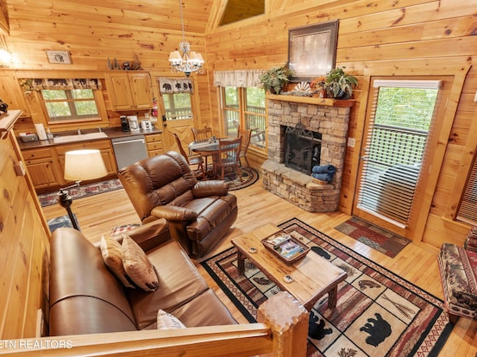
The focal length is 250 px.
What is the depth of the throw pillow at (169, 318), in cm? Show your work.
Opposite edges: (156, 325), (185, 325)
Actual size ~ 17.5 cm
Size in the image = 185 - 156 = 29 px
Depth = focal length * actual size / size in the image = 250 * 17.5 / 29 = 150.9 cm
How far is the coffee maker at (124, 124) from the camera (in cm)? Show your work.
Opposite edges: (124, 115), (125, 132)
Actual size ~ 35.8 cm
Size in the image = sqrt((125 - 124)**2 + (132 - 115)**2) = 17 px
Depth = focal length * actual size / size in the image = 250 * 35.8 / 17 = 526.5 cm
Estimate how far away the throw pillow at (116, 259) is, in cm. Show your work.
Opposite edges: (108, 235), (125, 286)
Actual size ~ 39.3 cm
Size in the image = sqrt((125 - 108)**2 + (286 - 235)**2) = 54 px
Depth = focal length * actual size / size in the image = 250 * 39.3 / 54 = 181.9 cm
